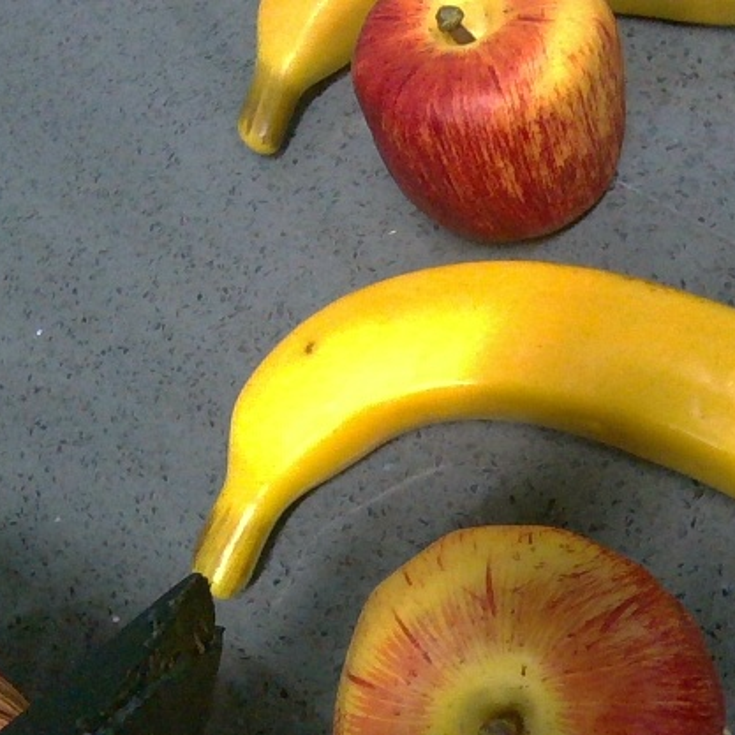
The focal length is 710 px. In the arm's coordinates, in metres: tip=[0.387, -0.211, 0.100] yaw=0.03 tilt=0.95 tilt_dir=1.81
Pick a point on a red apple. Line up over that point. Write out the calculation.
Red apple: at (526, 705)
Going straight down, the gripper lands at: (502, 593)
Error right in the picture ≈ 0.003 m
Error up in the picture ≈ -0.016 m
Picture right, in the arm's axes = (cos(yaw), sin(yaw)) = (cos(0.03), sin(0.03)) = (1.000, 0.030)
Picture up, in the arm's axes = (-sin(yaw), cos(yaw)) = (-0.030, 1.000)
Move = error right * picture right + error up * picture up = 0.003 * (1.000, 0.030) + (-0.016) * (-0.030, 1.000) = (0.003, -0.016) m
Target = tip + move = (0.387, -0.211) + (0.003, -0.016) = (0.390, -0.227) m
Distance to move = sqrt(0.003^2 + (-0.016)^2) = 0.016 m
Lined up before moving (within 0.02 m)? 0.016 < 0.02, so yes
